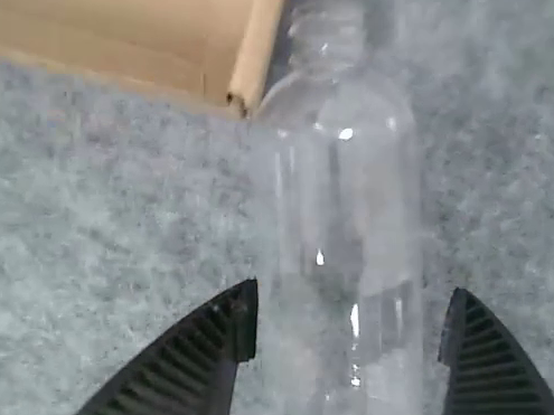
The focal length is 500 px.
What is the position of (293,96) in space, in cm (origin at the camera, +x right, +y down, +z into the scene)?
(0.5, -3.0, 13.7)

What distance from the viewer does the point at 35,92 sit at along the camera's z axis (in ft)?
0.490

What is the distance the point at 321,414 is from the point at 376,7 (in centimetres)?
12.2

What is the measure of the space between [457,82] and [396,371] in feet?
0.300

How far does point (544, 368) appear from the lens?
0.530 ft

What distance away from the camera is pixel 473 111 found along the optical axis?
152mm

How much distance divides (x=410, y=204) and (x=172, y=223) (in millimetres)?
72

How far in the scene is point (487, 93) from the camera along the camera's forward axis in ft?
0.496

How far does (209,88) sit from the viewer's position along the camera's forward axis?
0.145 m

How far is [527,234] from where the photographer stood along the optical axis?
156 mm

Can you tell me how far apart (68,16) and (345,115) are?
0.273 feet

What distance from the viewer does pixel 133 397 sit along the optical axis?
9.3 centimetres

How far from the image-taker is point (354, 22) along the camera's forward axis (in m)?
0.145

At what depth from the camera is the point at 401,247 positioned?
0.492ft

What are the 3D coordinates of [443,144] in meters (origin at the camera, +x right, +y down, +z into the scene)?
(0.051, -0.019, 0.152)

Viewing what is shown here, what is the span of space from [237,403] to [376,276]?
61 mm

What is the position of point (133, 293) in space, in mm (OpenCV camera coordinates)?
(-43, 26, 155)

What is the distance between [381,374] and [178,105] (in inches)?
3.99
